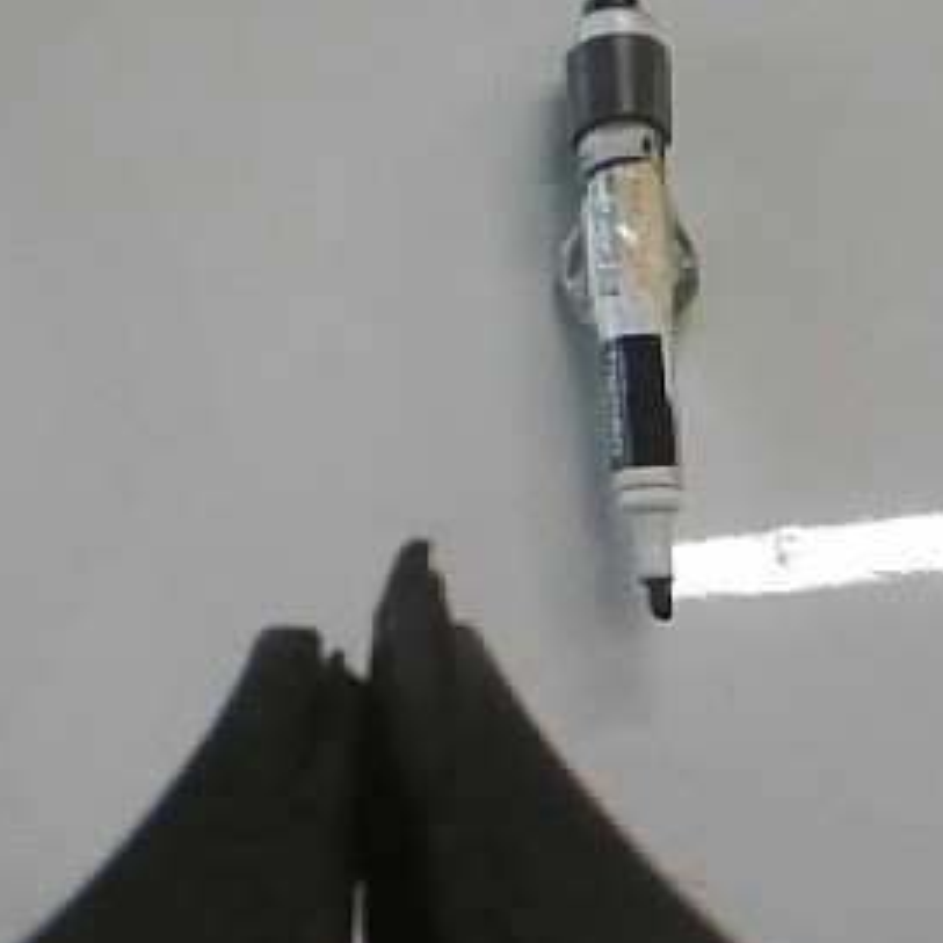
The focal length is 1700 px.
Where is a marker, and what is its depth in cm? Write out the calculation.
Position in the image: (624, 262)
Edge pixels: (575, 306), (683, 306)
Size in the image = 683 - 575 = 108 px
Actual size: about 2.3 cm
Distance from the camera = focal length * actual size / size in the image = 1700 * 2.3 / 108 = 36.2 cm
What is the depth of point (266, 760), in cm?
10.3
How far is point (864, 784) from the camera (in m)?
0.356
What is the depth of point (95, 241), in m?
0.398
